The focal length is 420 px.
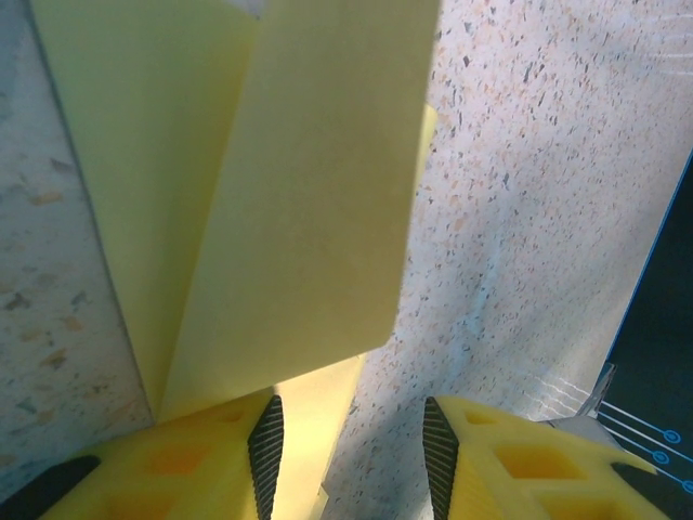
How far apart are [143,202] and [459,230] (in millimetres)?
93

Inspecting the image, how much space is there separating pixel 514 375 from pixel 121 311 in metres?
0.219

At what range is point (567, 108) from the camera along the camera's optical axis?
155 mm

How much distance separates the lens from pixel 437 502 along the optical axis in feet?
0.276

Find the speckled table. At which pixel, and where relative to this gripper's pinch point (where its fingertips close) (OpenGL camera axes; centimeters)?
[520,217], offset (6.4, 5.0, -6.6)

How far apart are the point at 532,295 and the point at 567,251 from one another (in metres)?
0.039

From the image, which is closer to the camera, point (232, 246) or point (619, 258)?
point (232, 246)

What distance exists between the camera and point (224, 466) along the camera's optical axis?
0.199ft

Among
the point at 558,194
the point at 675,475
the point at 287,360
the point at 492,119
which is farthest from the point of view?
the point at 675,475

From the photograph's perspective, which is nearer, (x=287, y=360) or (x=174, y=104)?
(x=174, y=104)

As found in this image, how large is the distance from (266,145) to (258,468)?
0.058 metres

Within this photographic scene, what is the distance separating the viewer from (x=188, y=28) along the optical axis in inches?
2.21

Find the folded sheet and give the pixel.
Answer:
[304, 217]

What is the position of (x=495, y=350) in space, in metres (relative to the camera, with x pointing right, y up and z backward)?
(0.068, -0.042, -0.192)

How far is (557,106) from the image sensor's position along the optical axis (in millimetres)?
147

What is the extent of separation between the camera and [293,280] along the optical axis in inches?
3.33

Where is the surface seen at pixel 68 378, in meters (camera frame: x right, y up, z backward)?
(-0.040, -0.017, -0.061)

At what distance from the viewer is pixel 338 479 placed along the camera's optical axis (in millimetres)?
129

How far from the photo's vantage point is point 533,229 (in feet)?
0.568
